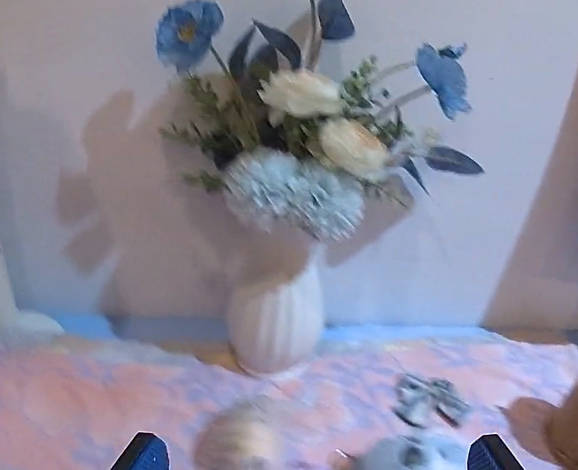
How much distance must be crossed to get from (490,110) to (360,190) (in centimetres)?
20.9

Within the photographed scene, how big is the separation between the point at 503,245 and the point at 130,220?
1.454 ft

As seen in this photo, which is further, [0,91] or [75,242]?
[75,242]

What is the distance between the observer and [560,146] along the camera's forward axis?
45.1 centimetres

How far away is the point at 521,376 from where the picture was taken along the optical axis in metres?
0.451

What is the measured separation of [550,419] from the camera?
38.0 cm

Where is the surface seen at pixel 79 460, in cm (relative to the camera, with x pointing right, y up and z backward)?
(-17.0, -16.8, -27.8)

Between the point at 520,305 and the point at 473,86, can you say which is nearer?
the point at 473,86

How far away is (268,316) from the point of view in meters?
0.372

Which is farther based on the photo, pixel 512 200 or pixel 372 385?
pixel 512 200

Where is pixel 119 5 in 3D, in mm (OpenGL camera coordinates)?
(-152, 214, -332)

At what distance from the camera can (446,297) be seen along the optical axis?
53.1cm

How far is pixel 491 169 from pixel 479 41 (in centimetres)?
15.0

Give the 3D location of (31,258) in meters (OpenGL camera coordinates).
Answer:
(-0.288, -0.013, -0.423)

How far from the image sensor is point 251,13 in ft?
1.160

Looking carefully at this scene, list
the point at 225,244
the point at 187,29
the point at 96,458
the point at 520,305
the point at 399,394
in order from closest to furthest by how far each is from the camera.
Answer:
1. the point at 96,458
2. the point at 187,29
3. the point at 399,394
4. the point at 225,244
5. the point at 520,305

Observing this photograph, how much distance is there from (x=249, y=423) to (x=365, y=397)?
0.154 metres

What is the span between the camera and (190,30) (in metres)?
0.321

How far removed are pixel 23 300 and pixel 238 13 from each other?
0.387 metres

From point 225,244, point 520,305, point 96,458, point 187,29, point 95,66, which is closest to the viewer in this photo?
point 96,458

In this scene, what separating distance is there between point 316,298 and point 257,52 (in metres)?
0.227

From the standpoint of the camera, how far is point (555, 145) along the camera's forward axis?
449mm

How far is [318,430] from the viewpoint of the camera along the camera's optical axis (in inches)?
13.93
